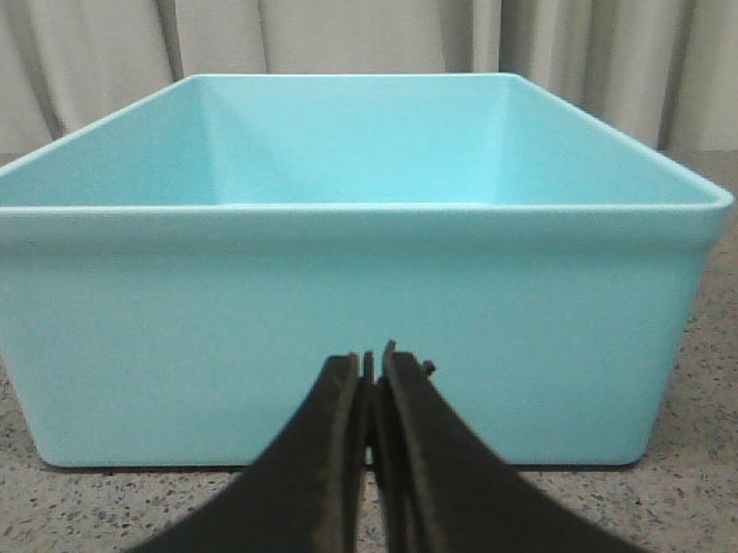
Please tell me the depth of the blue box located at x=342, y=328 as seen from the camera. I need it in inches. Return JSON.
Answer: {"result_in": 8.1}
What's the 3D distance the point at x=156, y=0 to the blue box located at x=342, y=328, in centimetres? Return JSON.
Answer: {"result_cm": 54.1}
